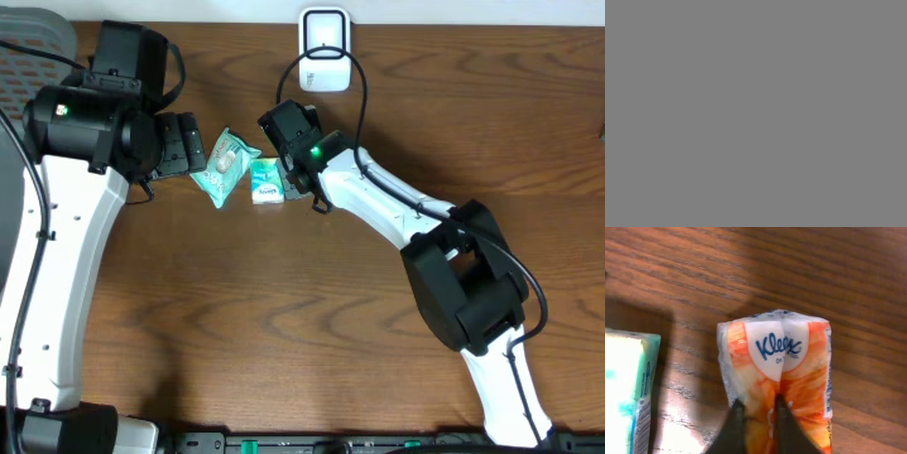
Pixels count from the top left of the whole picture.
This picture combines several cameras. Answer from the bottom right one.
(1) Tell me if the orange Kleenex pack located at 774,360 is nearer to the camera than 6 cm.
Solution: No
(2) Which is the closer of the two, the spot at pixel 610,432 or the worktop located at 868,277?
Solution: That's the spot at pixel 610,432.
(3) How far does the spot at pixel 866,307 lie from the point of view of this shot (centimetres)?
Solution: About 12.0 cm from the camera.
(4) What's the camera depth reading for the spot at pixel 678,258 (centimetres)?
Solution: The camera is 10.7 cm from the spot at pixel 678,258.
